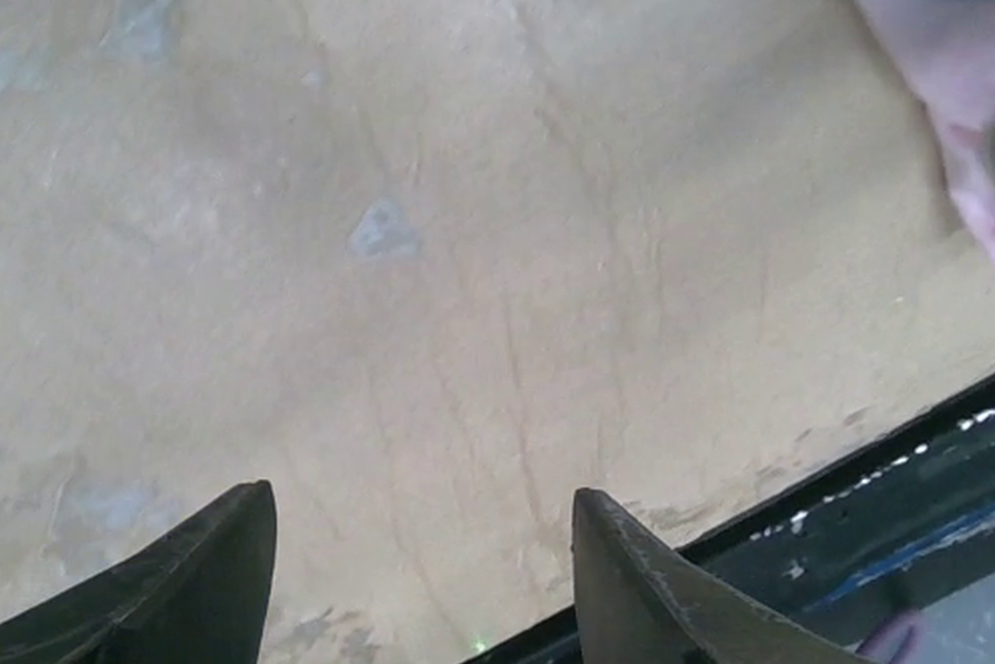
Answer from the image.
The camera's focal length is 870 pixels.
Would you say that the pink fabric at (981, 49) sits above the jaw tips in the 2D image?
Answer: Yes.
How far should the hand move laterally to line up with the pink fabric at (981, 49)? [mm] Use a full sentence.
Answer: The lateral offset of the pink fabric at (981, 49) from the gripper fingertips is 139mm to the right.
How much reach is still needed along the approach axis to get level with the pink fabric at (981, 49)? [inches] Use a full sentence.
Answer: The axial distance from the jaws to the pink fabric at (981, 49) is 4.9in.
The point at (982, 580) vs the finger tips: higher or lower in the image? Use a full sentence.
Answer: In the image, the point at (982, 580) appears lower than the finger tips.
